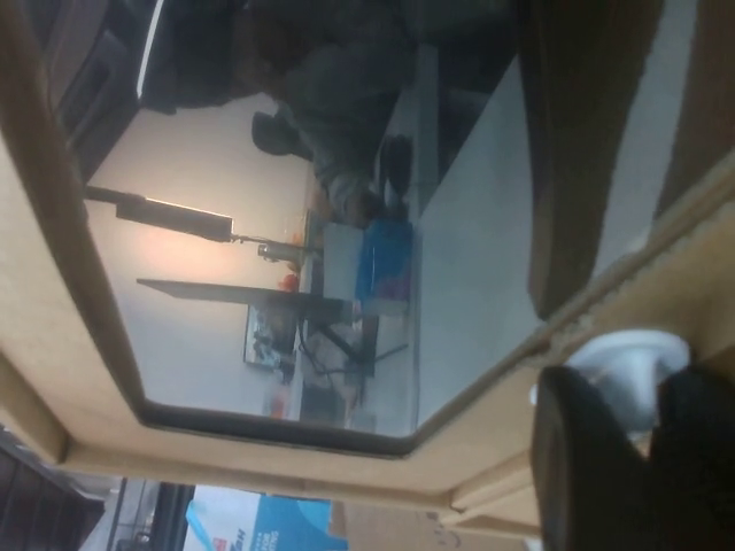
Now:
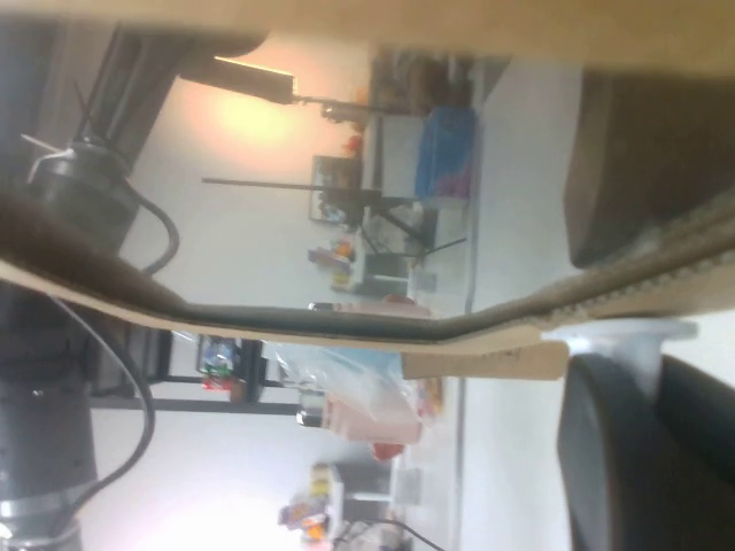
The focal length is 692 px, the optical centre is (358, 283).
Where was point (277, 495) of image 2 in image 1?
out of view
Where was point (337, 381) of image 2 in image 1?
out of view
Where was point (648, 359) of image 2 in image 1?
moved
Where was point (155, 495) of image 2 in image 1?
out of view
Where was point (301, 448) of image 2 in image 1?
out of view
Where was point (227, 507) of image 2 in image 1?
out of view
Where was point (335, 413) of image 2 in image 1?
out of view
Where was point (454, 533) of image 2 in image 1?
out of view
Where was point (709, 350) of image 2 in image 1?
out of view
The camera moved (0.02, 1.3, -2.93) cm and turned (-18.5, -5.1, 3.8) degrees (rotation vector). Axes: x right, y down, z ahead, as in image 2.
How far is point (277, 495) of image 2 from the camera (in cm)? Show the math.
Match in image 1: out of view, so can't triangulate
Estimated depth ≈ 389.9 cm
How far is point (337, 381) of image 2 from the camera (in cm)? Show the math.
Match in image 1: out of view, so can't triangulate
Estimated depth ≈ 118.9 cm
